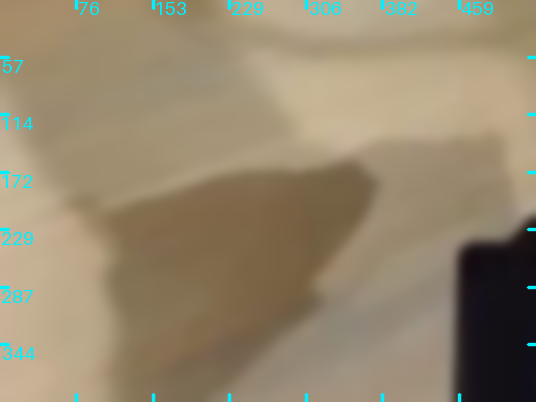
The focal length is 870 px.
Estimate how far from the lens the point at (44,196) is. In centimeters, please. approximately 21.5 centimeters
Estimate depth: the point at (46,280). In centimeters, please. approximately 21.9 centimeters
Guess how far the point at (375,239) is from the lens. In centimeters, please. approximately 25.2 centimeters
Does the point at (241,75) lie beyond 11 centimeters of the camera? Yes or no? yes
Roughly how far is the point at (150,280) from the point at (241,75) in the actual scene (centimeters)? approximately 5.6 centimeters
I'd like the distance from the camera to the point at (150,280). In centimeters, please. approximately 22.8 centimeters
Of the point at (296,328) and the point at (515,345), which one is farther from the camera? the point at (296,328)
